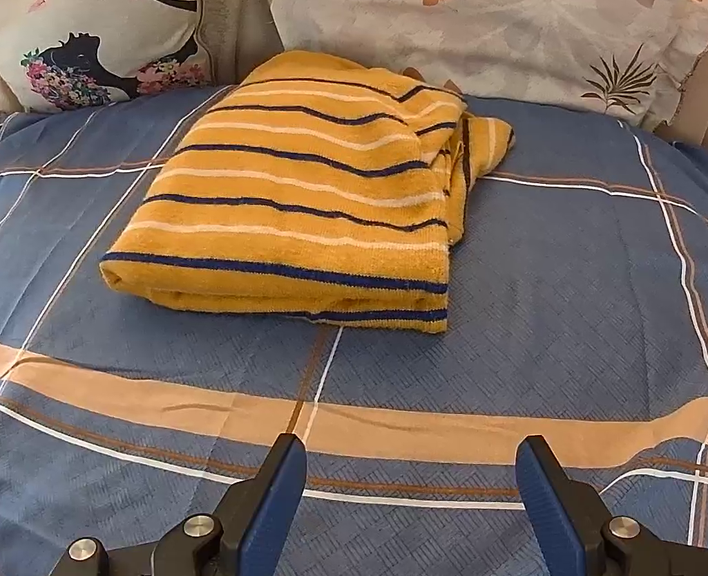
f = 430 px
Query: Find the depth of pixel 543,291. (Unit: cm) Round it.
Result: Somewhere near 23 centimeters.
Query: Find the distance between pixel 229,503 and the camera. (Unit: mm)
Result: Maybe 81 millimeters.
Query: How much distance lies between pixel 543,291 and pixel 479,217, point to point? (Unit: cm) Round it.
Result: approx 7 centimeters
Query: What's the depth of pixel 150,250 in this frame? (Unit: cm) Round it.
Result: Pixel 150,250 sits about 21 centimeters away.
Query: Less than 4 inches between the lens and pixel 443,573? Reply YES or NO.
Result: NO
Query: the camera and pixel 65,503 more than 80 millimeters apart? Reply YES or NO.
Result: YES
